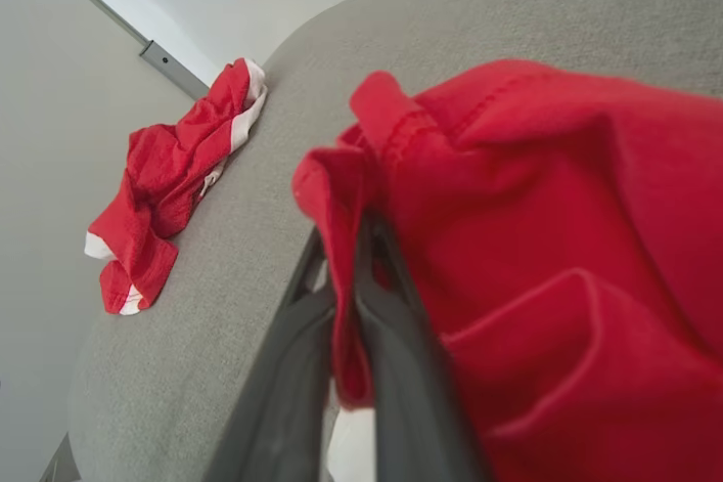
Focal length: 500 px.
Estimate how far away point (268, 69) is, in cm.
52.5
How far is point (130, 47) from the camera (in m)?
1.018
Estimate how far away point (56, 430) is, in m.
0.916
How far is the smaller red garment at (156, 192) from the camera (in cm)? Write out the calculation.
Real size ≈ 23.6 cm
Edge pixels: (101, 290), (230, 64)
Size in pixels = √((230 - 101)² + (290 - 64)²) = 260 px
Depth = focal length · real size / size in pixels = 500 · 23.6 / 260 = 45.4 cm
